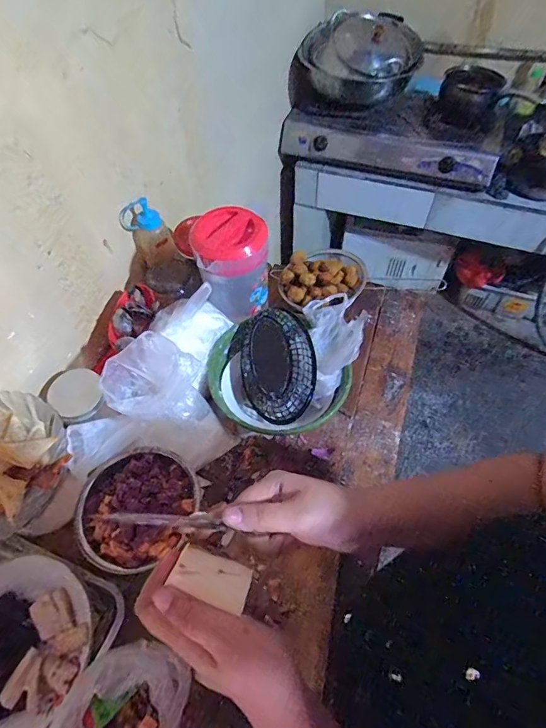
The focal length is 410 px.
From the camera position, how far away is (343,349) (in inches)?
27.13

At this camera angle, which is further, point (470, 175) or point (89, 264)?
point (470, 175)

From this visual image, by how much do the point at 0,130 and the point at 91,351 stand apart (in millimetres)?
408

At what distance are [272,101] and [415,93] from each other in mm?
478

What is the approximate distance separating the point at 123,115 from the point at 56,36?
16.3 cm

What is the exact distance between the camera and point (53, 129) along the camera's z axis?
60.1cm

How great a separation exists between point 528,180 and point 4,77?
55.76 inches

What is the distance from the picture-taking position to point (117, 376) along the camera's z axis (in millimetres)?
634

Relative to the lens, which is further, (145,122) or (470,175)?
(470,175)

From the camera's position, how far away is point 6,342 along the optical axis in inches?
24.18

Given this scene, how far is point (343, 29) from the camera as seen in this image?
133.6 cm

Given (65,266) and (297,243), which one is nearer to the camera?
(65,266)

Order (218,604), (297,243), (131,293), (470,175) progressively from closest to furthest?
(218,604), (131,293), (470,175), (297,243)

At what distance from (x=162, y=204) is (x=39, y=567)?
0.702 m

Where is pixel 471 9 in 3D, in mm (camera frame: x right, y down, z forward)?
(923, -1646, 1906)

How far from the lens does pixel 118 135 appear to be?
28.82 inches

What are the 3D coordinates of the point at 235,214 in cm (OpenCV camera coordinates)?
(-6.2, -24.8, 68.4)

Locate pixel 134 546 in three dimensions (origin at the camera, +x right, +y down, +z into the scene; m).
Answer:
(-0.184, 0.242, 0.547)

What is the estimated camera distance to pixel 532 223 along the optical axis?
4.479 feet

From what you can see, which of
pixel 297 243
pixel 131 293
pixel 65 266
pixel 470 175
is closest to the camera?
pixel 65 266

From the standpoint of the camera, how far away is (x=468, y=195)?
4.497 ft

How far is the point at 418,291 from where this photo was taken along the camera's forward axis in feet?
6.132

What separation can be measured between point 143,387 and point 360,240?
4.455 ft
